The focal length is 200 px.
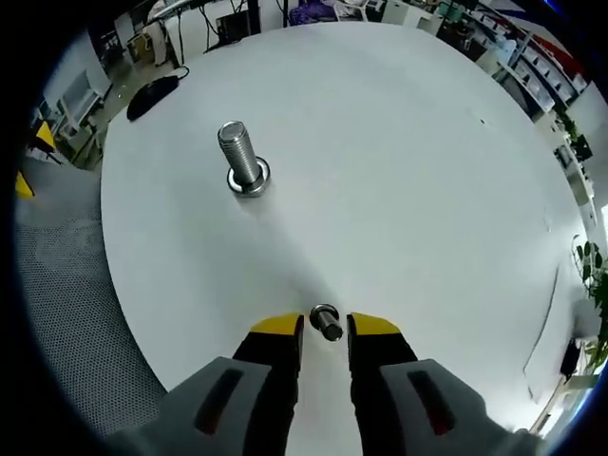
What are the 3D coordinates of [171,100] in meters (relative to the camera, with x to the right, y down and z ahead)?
(-0.231, -0.199, 0.203)

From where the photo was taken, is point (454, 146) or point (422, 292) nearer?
point (422, 292)

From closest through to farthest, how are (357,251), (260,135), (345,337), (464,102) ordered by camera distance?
(345,337) → (357,251) → (260,135) → (464,102)

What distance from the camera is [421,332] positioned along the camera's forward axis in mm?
134

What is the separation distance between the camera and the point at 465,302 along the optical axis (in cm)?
14.3

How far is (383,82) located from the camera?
0.230m

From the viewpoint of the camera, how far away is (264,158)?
17.2cm

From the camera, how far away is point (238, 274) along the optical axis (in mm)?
140

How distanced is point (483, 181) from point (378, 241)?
181 millimetres

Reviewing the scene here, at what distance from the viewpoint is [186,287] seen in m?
0.133

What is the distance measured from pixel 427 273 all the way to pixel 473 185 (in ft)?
0.435

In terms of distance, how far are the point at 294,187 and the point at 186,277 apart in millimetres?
119

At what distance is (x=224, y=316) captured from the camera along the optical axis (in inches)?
5.10

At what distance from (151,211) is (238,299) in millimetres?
129

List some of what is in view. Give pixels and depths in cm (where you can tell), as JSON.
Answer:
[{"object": "white table", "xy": [408, 171], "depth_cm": 17.9}, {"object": "black mouse", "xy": [157, 84]}, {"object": "threaded steel stud", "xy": [241, 157], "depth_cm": 11.8}]

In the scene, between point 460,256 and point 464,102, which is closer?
point 460,256

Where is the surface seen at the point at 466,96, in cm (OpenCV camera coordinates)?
(31.0, -27.2, 26.3)

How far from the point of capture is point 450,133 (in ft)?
0.683
